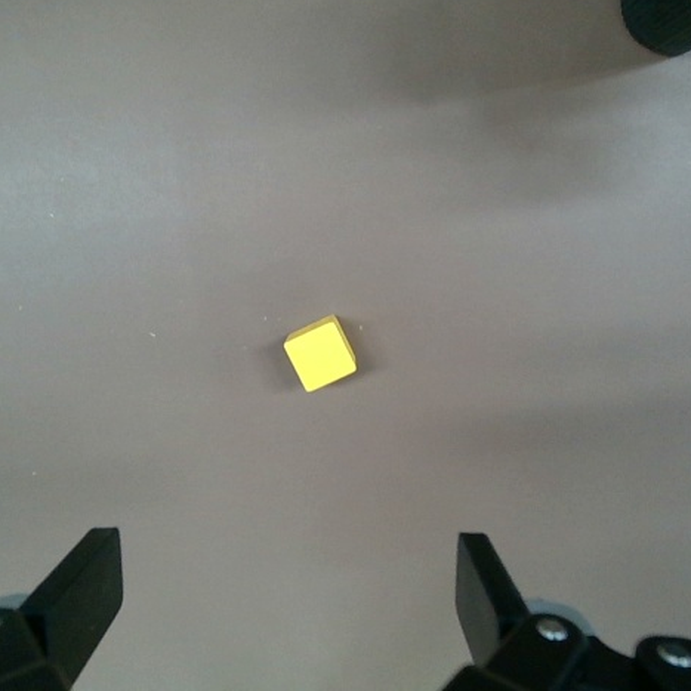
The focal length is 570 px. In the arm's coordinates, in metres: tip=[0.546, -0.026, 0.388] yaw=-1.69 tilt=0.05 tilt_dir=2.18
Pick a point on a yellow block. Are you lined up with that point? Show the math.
Yellow block: pixel (320, 351)
Where the gripper would land: (329, 349)
Error right in the picture ≈ -0.008 m
Error up in the picture ≈ -0.002 m
Picture right, in the arm's axes = (cos(yaw), sin(yaw)) = (cos(-1.69), sin(-1.69)) = (-0.119, -0.993)
Picture up, in the arm's axes = (-sin(yaw), cos(yaw)) = (0.993, -0.119)
Move = error right × picture right + error up × picture up = -0.008 × (-0.119, -0.993) + (-0.002) × (0.993, -0.119) = (-0.001, 0.008) m
New position = tip + move = (0.546, -0.026) + (-0.001, 0.008) = (0.545, -0.018) m
Length of the move = √((-0.001)² + 0.008²) = 0.008 m
Lined up (within 0.02 m)? 0.008 < 0.02, so yes
